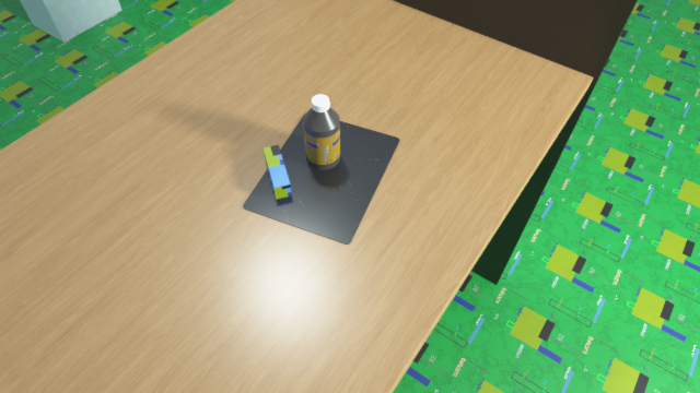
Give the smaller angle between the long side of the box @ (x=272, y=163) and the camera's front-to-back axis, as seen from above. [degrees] 17°
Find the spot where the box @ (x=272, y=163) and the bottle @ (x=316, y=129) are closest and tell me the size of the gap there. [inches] 1.8 inches
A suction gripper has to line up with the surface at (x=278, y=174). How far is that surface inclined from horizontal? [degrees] 0°
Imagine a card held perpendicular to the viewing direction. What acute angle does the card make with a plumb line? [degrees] 52°
